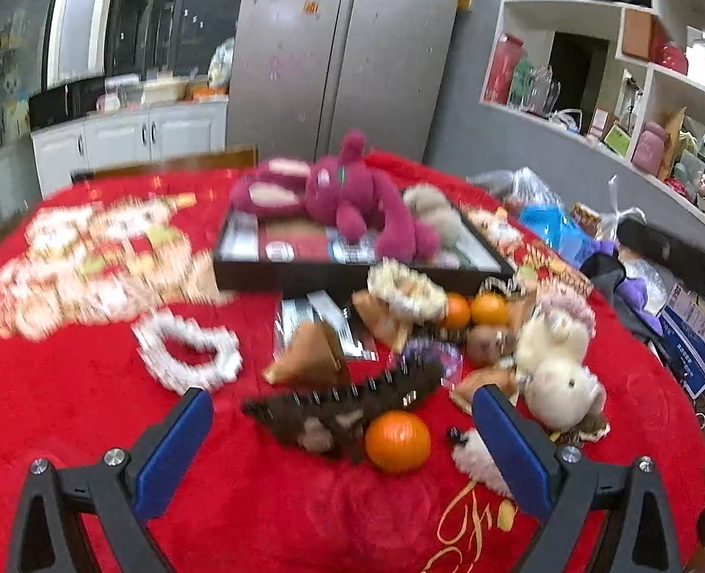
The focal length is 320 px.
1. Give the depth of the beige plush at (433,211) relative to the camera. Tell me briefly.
Somewhere near 37.4 cm.
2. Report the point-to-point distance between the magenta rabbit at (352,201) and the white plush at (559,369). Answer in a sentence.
They're about 28.0 cm apart.
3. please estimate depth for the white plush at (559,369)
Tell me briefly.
Estimated at 19.2 cm.
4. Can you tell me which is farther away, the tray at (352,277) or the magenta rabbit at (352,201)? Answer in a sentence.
The farther one is the magenta rabbit.
